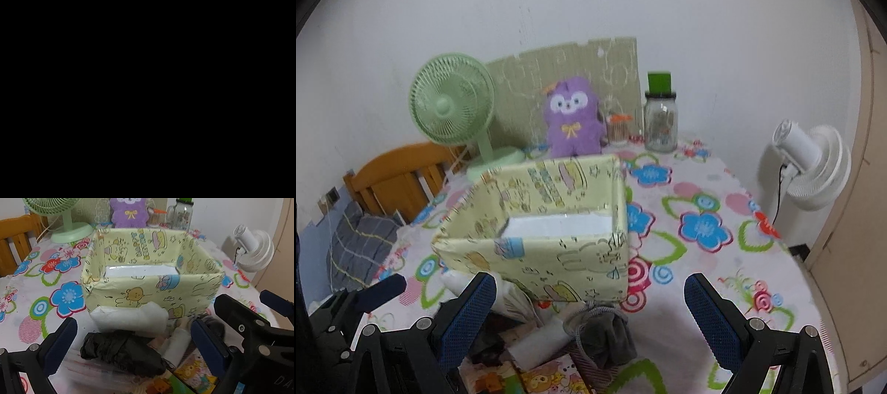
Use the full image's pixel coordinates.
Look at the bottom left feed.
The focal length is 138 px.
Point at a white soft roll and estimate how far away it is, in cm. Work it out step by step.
Pixel: (130, 318)
Opposite edges: (89, 313), (168, 321)
Apparent span = sqrt((168 - 89)^2 + (321 - 313)^2) = 79 px
True span ≈ 9.1 cm
Distance from the camera = focal length * true span / apparent span = 138 * 9.1 / 79 = 15.9 cm
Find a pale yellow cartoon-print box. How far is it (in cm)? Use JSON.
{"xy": [150, 266], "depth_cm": 31.4}
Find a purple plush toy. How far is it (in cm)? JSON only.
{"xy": [129, 206], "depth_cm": 44.7}
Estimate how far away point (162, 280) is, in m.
0.154
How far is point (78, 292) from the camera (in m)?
0.265
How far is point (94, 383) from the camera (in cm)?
13.8
